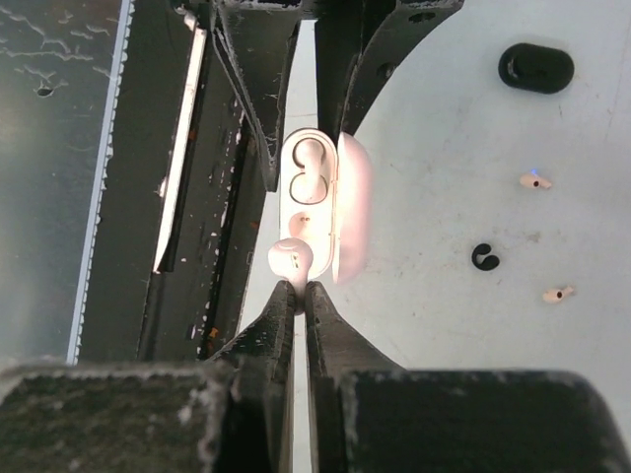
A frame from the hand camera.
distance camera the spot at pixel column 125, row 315 16.2 inches.
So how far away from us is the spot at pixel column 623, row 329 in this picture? 17.2 inches.
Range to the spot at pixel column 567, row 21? 15.8 inches.
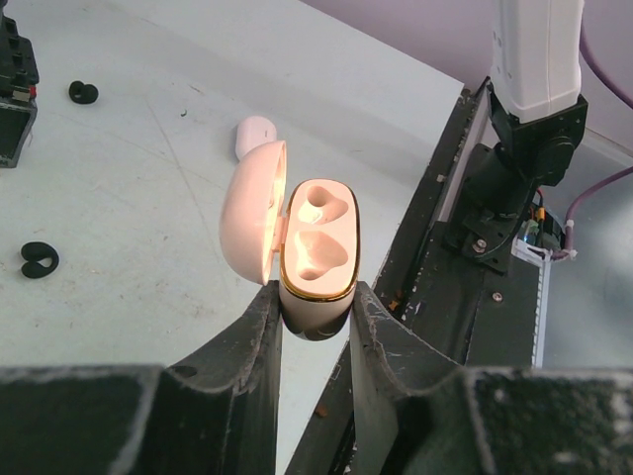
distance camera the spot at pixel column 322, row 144 18.7 inches.
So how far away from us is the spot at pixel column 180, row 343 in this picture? 11.7 inches.
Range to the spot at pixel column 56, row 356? 10.7 inches.
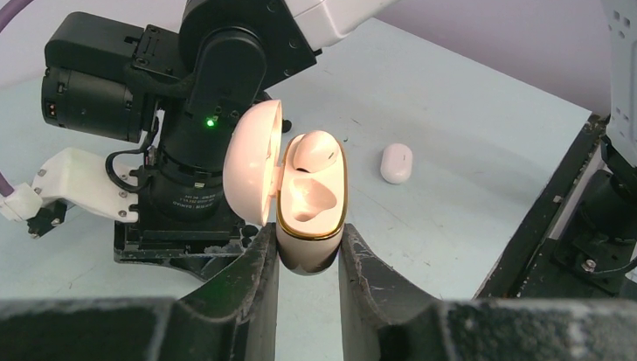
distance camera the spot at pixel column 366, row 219 17.8 inches.
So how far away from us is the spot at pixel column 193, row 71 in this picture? 8.2 inches.
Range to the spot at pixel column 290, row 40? 7.8 inches.
